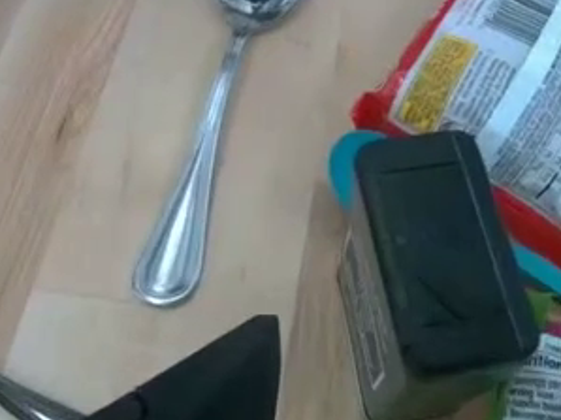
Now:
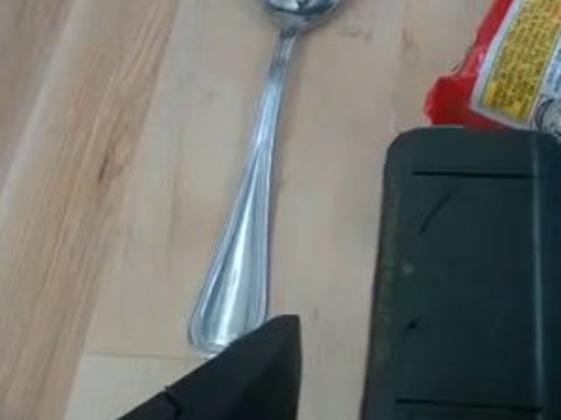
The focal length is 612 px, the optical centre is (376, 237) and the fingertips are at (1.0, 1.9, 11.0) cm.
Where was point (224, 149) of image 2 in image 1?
[174, 127]
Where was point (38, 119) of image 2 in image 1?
out of view
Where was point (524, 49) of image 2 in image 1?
[434, 80]
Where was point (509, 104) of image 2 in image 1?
[418, 121]
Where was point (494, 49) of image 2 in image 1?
[411, 76]
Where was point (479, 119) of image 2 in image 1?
[393, 129]
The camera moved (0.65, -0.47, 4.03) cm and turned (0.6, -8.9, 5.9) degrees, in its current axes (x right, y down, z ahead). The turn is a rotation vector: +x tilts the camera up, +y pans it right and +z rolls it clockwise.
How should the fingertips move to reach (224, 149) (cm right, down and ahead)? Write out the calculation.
Same point in image 1: (174, 127)
Lens distortion: small
Without the rotation = (174, 127) rotated by (-0.6, 8.9, -5.9) degrees = (266, 153)
Shift in x = 266 - 224 = 42 px
Pixels from centre = 266 - 376 = -110 px
Depth = (focal length × move right - pixels from centre × move ahead) / shift = (612 × 0.65 - (-110) × 4.03) / 42 = (397.8 - (-443.3)) / 42 = 841.1 / 42 = 20.0 cm
Right of the camera = (x - centre x) × depth / focal length = (224 - 376) × 20.0 / 612 = -5.0 cm
Down from the camera = (y - centre y) × depth / focal length = (149 - 237) × 20.0 / 612 = -2.9 cm
From the fingertips = (right, down, depth) - fingertips = (-5.0, -2.9, 20.0) - (1.0, 1.9, 11.0) = (-6.0, -4.8, 9.0) cm
Is that point where the fingertips would close? no
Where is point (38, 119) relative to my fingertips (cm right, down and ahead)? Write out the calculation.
Same point in image 1: out of view, so can't triangulate
Depth ≈ 21.7 cm
Right of the camera = (x - centre x) × depth / focal length = (38 - 376) × 21.7 / 612 = -12.0 cm
Down from the camera = (y - centre y) × depth / focal length = (119 - 237) × 21.7 / 612 = -4.2 cm
From the fingertips = (right, down, depth) - fingertips = (-12.0, -4.2, 21.7) - (1.0, 1.9, 11.0) = (-13.0, -6.1, 10.7) cm
Is that point where the fingertips would close? no
